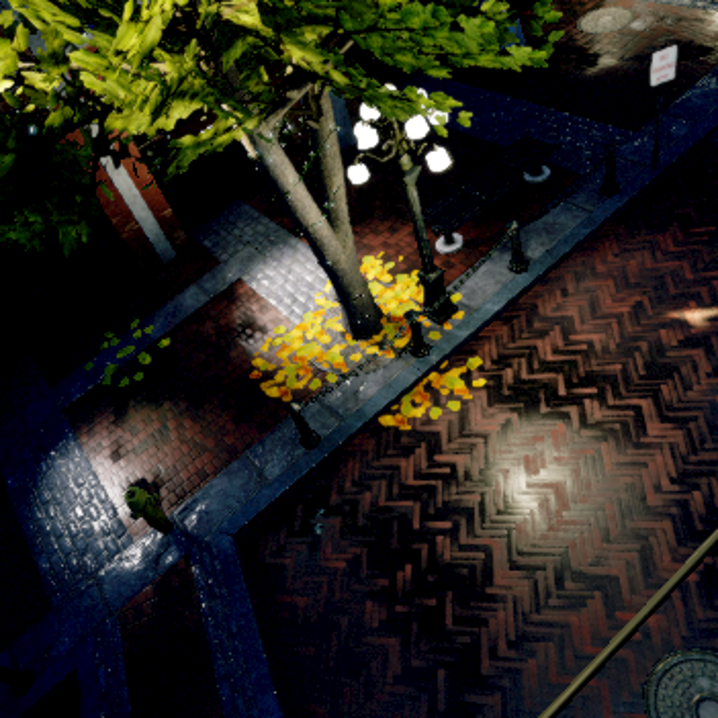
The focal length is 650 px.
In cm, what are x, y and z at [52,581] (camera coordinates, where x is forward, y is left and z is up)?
(845, 408, -292)

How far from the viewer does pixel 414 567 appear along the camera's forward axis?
771cm

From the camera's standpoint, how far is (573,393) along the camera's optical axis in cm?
860

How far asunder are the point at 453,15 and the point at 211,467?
6.31 meters

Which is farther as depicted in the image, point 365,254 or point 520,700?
point 365,254

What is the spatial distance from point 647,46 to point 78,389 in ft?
39.7

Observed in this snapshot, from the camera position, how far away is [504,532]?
25.4ft

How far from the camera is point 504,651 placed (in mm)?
7004

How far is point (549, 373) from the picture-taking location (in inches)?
349

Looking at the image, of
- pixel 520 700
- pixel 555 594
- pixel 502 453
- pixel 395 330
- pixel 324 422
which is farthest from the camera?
pixel 395 330

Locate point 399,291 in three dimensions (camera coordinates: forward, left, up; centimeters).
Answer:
(1017, -57, 107)

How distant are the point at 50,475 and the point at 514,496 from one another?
21.8 ft

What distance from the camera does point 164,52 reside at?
12.9 ft

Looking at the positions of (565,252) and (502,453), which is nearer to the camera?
(502,453)

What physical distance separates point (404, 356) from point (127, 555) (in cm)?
456

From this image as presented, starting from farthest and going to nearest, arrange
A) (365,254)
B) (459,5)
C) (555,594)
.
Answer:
(365,254)
(555,594)
(459,5)

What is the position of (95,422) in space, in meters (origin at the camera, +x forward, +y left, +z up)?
(10.07, 4.22, -0.99)

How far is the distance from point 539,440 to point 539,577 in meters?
1.64

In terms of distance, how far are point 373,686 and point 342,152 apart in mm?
9610

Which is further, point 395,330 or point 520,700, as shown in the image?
point 395,330

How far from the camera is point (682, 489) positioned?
7.60 meters

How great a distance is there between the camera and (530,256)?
9.99 metres

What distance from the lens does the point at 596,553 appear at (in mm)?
7391
